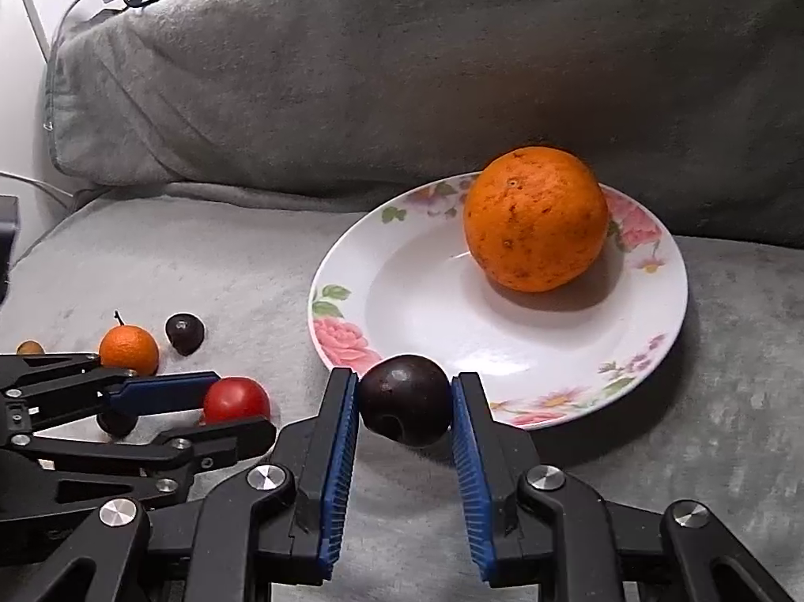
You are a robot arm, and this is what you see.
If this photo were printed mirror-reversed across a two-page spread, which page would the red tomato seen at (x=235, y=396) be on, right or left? Right.
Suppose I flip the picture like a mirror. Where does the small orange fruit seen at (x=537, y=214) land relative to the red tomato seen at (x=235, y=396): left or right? Left.
